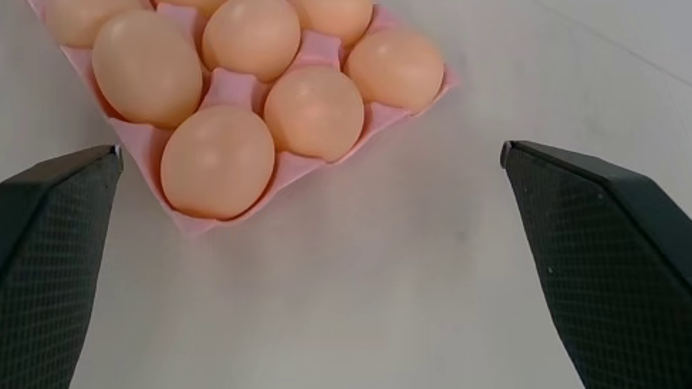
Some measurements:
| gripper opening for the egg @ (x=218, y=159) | 0.040 m. |
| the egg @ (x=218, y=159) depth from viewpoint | 0.196 m. |
